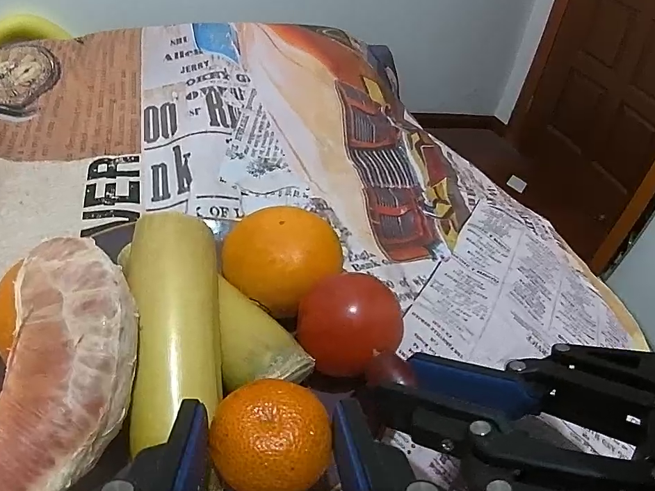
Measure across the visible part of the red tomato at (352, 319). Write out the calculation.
True size ≈ 4.6 cm
Edge pixels: (308, 354), (391, 290)
Size in pixels = √((391 − 308)² + (354 − 290)²) = 105 px
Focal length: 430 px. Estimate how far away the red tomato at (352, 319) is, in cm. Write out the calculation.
Depth = focal length × true size / size in pixels = 430 × 4.6 / 105 = 18.8 cm
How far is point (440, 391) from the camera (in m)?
0.157
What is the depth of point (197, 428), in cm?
10.6
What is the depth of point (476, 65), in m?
1.584
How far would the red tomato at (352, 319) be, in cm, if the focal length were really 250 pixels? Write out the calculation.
Depth = focal length × true size / size in pixels = 250 × 4.6 / 105 = 11.0 cm
